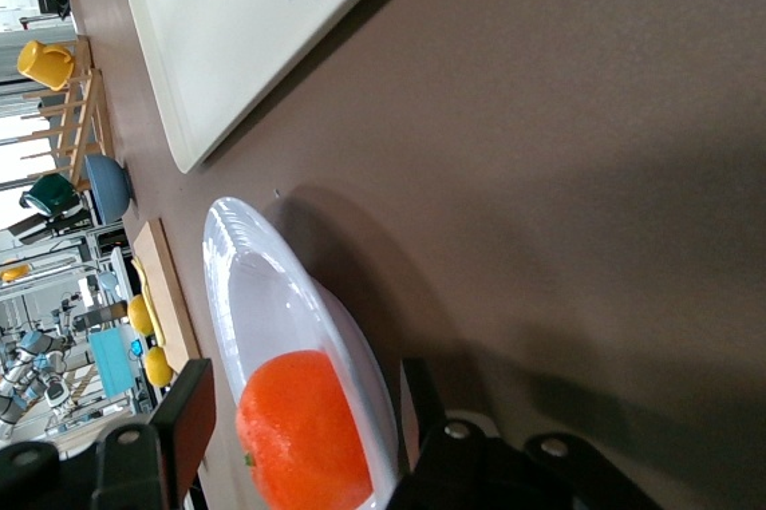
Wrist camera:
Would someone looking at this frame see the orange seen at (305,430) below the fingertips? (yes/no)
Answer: yes
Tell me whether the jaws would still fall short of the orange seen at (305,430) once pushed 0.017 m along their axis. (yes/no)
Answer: yes
